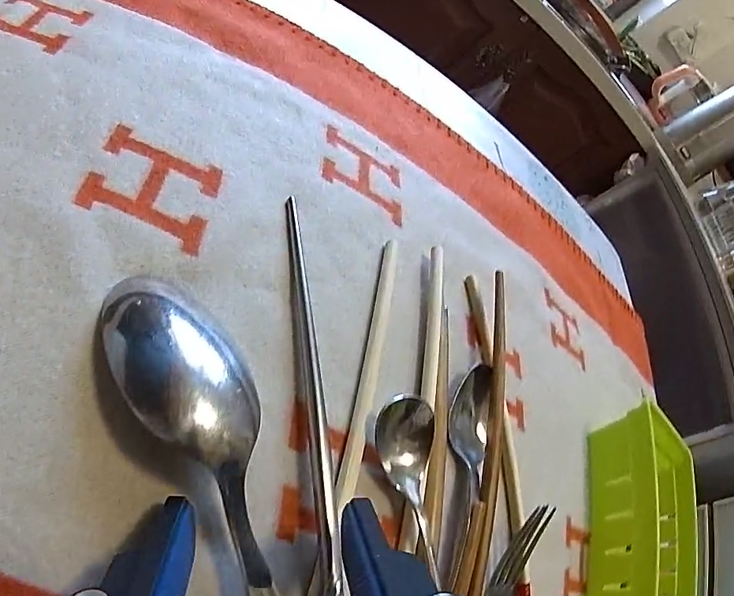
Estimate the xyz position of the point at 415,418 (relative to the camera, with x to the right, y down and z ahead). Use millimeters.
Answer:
(17, 41, 163)

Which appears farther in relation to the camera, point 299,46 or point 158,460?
point 299,46

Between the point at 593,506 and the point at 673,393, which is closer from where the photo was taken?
the point at 593,506

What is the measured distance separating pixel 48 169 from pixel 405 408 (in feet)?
0.475

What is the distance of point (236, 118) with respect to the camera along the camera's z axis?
0.197 meters

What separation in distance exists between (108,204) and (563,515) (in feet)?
0.835

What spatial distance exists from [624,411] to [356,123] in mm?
287

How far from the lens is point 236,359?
130 millimetres

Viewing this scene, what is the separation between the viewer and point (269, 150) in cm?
19.9

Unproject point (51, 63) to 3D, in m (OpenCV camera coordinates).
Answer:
(-0.118, -0.104, 0.151)

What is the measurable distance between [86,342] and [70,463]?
34 millimetres

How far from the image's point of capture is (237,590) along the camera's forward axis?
0.111 m

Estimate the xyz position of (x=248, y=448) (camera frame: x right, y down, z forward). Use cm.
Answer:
(-3.0, 3.8, 11.6)

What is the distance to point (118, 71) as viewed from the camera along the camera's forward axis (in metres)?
0.169

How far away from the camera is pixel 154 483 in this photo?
111 millimetres

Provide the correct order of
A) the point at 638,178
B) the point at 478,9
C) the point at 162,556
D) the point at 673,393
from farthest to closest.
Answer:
the point at 638,178
the point at 478,9
the point at 673,393
the point at 162,556

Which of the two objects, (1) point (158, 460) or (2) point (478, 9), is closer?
(1) point (158, 460)

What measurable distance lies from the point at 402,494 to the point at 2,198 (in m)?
0.166

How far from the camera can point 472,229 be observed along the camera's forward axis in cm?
28.0

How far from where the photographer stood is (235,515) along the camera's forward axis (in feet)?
0.367

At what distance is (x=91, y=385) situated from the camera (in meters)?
0.111

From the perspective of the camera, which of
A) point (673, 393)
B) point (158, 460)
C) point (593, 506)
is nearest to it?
point (158, 460)

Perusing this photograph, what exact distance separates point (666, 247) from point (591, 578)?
776 millimetres
